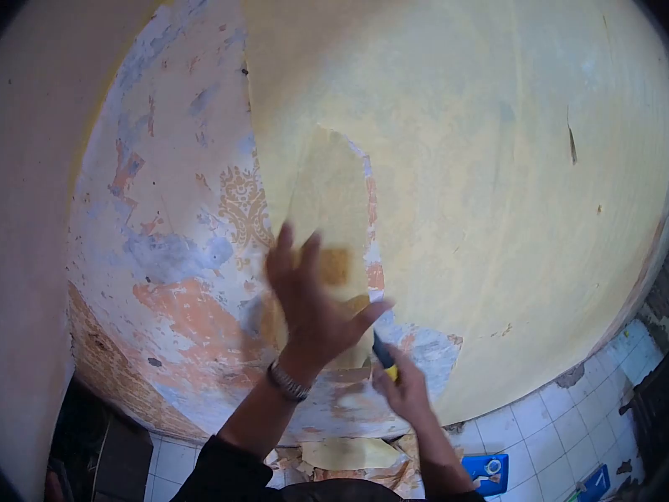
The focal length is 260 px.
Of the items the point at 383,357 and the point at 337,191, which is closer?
the point at 337,191

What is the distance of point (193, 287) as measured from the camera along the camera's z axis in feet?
1.49

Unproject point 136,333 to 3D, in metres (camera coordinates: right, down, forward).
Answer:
(-0.551, 0.229, 0.530)

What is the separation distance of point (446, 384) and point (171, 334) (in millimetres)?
915

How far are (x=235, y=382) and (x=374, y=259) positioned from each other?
56.2 cm

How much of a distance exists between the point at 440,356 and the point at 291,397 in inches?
21.42

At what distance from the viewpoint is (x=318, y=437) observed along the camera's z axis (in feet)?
3.43

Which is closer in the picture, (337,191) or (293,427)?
(337,191)

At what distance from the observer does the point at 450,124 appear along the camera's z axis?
12.97 inches

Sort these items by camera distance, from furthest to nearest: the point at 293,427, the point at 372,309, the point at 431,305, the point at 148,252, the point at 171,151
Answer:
the point at 293,427, the point at 431,305, the point at 148,252, the point at 171,151, the point at 372,309

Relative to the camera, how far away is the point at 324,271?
14.04 inches

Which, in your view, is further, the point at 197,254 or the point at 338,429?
the point at 338,429

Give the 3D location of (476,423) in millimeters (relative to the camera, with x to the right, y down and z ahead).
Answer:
(937, 1123, 1212)

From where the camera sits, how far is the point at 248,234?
15.64 inches

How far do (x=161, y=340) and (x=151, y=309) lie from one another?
0.13 m

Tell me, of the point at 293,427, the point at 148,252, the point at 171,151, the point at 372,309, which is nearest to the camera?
the point at 372,309

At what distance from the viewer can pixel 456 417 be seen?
3.449 ft

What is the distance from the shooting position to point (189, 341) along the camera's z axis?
1.799ft

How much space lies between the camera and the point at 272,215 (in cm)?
38.5

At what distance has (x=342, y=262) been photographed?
341 millimetres

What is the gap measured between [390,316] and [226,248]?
36.6 centimetres

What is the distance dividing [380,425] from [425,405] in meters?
0.86

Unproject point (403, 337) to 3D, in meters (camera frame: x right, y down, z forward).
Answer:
(0.169, 0.211, 0.590)
